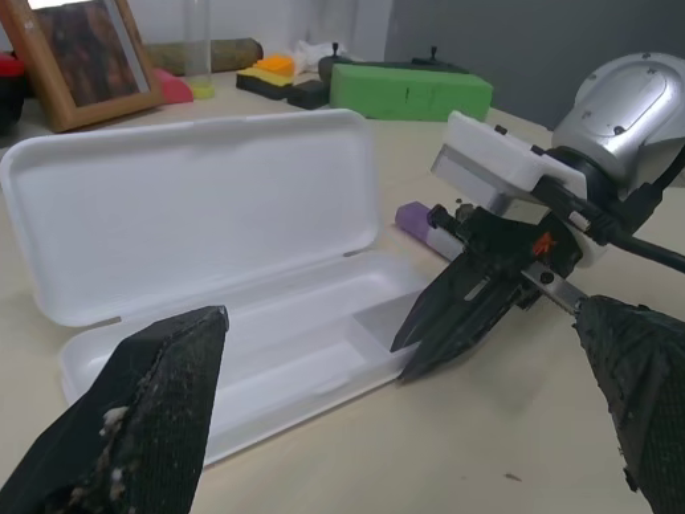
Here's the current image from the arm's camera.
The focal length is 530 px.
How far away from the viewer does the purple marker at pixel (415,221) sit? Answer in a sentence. Looking through the camera, the purple marker at pixel (415,221) is about 15.5 inches away.
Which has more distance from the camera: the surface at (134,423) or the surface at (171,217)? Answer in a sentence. Between the surface at (171,217) and the surface at (134,423), the greater distance from the camera belongs to the surface at (171,217).
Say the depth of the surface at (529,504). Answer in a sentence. Seen from the camera, the surface at (529,504) lies at a depth of 8.3 inches.
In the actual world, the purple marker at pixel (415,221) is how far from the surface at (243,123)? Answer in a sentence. The vector from the purple marker at pixel (415,221) to the surface at (243,123) has a length of 6.2 inches.
